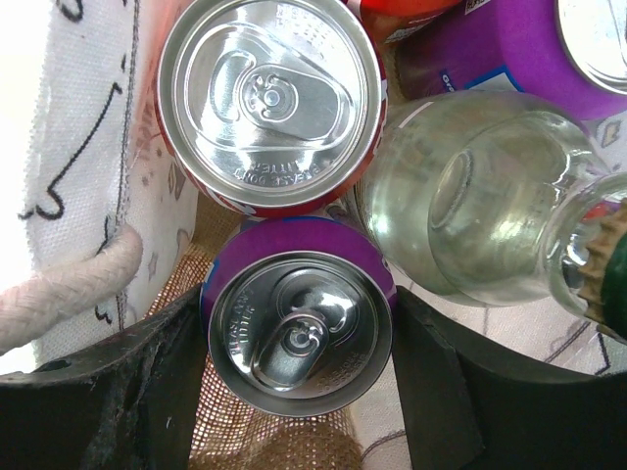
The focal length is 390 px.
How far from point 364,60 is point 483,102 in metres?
0.038

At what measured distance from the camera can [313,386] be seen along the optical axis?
0.117m

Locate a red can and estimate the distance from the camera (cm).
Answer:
[270, 98], 9.3 cm

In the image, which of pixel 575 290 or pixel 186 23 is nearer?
pixel 575 290

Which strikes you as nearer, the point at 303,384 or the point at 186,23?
the point at 186,23

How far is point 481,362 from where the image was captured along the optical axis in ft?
0.244

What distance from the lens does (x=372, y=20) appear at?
0.106 meters

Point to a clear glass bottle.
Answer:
(470, 201)

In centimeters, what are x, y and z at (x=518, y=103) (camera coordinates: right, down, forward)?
(5.6, -3.7, 10.3)

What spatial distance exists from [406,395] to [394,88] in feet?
0.500

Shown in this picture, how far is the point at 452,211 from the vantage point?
0.095 metres

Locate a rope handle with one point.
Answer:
[69, 290]

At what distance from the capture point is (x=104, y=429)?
0.065 metres

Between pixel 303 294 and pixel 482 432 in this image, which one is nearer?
pixel 482 432

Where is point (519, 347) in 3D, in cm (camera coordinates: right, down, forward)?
(13.9, 7.4, 25.7)

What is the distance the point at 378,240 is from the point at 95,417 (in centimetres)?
8.7

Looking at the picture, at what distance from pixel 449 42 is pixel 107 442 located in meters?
0.151

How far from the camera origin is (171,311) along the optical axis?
0.358 feet

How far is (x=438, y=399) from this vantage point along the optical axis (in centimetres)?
8.7

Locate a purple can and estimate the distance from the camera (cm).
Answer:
(299, 333), 10.7 cm

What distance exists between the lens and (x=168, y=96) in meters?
0.092
